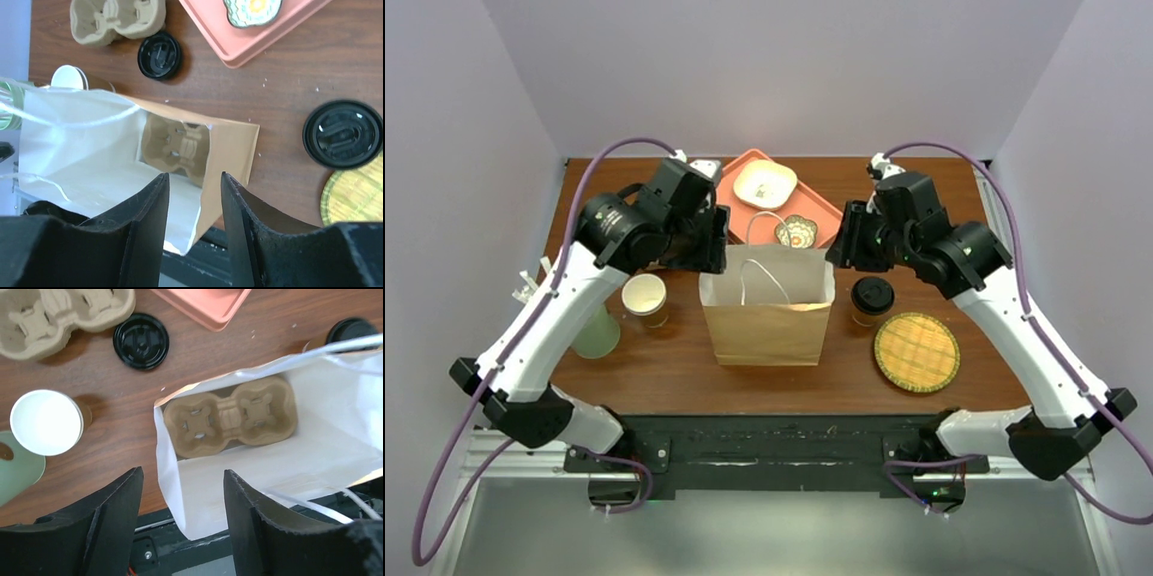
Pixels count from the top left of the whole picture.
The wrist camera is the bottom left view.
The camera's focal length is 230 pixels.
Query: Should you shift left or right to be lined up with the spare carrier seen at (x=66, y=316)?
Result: left
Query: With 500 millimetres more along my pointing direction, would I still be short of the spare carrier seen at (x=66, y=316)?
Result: No.
